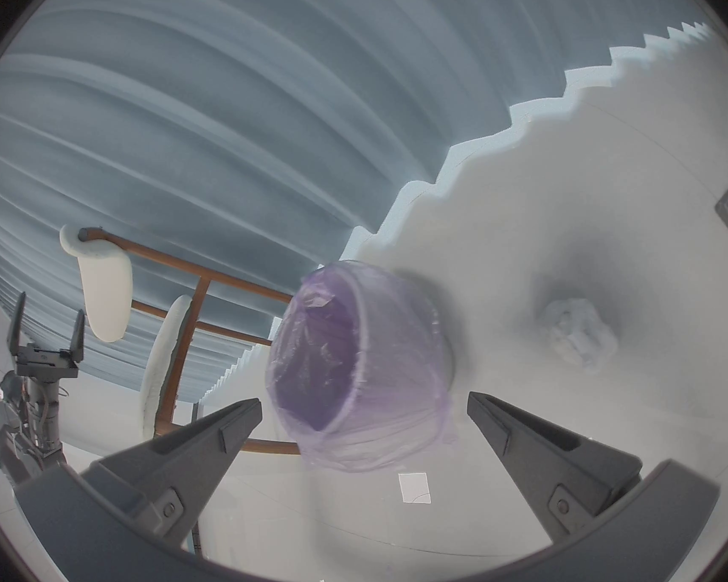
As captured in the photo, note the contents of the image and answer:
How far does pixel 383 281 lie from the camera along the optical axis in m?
0.259

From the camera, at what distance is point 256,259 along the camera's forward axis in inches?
26.29

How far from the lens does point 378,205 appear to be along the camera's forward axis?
57.6 centimetres

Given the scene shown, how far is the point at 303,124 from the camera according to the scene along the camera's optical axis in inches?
16.07

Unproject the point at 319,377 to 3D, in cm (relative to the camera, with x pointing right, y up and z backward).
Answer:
(-6.3, -12.2, -29.4)

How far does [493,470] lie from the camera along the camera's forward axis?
235mm

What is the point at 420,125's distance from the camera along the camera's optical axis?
429 millimetres

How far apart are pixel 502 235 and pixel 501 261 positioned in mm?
54

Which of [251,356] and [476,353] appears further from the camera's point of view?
[251,356]

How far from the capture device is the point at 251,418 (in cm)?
8.1

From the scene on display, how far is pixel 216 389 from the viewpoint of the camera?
5.510 feet

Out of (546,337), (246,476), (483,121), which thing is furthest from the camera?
(246,476)

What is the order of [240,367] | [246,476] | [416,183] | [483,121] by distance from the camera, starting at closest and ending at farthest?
[483,121] < [416,183] < [246,476] < [240,367]

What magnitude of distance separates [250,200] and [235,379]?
1265 millimetres

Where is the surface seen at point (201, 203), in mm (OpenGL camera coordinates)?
(-401, 216, -445)

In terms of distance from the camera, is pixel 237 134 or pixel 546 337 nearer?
pixel 546 337

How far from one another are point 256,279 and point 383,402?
2.118 feet

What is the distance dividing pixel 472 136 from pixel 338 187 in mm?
365

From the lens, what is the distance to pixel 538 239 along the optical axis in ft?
0.993

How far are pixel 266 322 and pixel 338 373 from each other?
74.6 cm

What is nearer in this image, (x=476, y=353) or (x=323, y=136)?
(x=476, y=353)

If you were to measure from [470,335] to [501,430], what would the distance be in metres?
0.322

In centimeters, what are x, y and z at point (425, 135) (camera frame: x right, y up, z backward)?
(14.5, 37.0, -44.4)
